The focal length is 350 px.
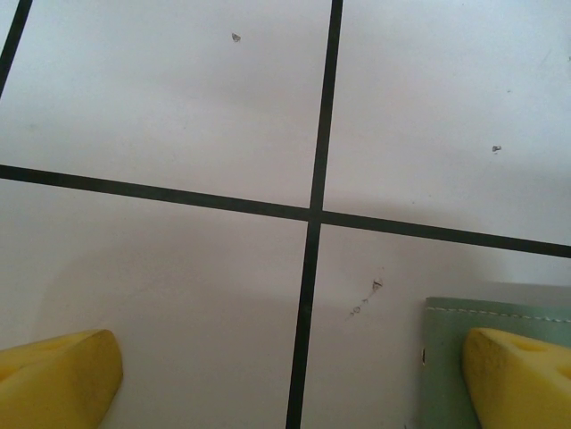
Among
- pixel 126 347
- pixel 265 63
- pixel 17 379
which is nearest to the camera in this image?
pixel 17 379

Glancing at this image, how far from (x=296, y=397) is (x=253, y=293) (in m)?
0.030

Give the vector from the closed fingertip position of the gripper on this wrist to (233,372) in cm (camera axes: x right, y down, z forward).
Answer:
(-1.5, 0.8, 0.1)

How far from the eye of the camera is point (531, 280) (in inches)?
4.23

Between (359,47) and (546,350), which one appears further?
(359,47)

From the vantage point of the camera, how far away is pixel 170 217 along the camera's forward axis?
0.102 metres

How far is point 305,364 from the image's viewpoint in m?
0.097

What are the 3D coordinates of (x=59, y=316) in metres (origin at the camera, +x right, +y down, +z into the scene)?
(-0.060, 0.027, 0.093)

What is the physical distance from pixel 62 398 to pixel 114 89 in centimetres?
8.5

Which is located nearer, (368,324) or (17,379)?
(17,379)

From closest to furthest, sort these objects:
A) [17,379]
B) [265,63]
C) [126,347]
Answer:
1. [17,379]
2. [126,347]
3. [265,63]

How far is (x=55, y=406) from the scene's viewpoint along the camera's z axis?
7.2 cm

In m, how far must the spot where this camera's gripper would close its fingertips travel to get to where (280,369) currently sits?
0.008

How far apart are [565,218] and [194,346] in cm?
12.2

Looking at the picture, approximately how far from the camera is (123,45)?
112 mm

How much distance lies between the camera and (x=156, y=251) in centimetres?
9.9

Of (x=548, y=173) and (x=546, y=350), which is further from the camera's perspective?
(x=548, y=173)

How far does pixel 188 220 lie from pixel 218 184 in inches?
0.53

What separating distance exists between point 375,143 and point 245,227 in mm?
49

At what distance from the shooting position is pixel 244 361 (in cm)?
9.5

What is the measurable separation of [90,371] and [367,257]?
0.256ft

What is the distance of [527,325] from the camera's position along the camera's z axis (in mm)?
102

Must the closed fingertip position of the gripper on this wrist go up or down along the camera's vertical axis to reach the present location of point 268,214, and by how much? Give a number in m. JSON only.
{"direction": "up", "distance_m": 0.035}

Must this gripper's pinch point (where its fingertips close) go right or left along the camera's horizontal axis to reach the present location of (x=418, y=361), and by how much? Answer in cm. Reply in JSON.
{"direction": "right", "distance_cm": 3.7}

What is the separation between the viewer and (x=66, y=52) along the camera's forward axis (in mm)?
109

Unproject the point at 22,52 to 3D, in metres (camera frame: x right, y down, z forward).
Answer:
(-0.081, -0.051, 0.108)

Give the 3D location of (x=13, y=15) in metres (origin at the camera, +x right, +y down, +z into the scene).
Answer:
(-0.085, -0.063, 0.111)
